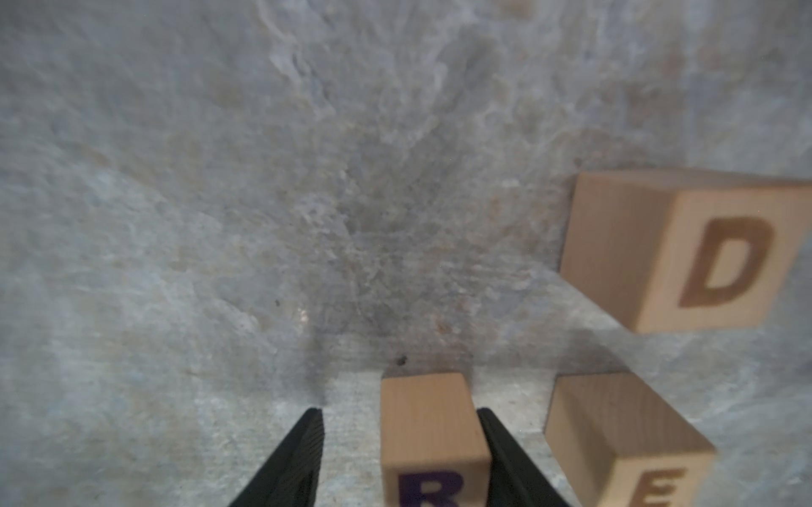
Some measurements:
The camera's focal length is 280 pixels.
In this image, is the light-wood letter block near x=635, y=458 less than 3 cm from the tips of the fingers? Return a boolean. False
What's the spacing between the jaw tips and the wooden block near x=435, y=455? 2.3 cm.
